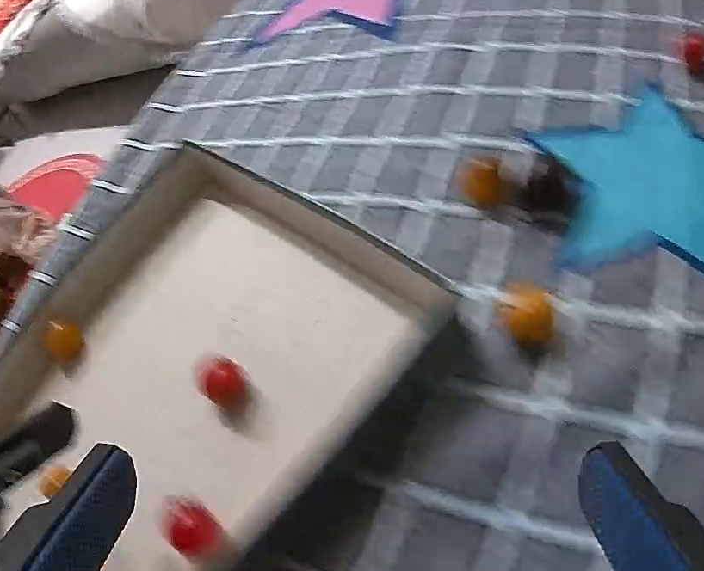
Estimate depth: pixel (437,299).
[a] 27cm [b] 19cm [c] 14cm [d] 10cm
b
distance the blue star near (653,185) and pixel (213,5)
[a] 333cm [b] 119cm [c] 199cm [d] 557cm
b
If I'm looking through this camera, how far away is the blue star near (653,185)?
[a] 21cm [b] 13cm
a
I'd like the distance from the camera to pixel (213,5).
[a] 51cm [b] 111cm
b
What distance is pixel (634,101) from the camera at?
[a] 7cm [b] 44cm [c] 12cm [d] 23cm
d
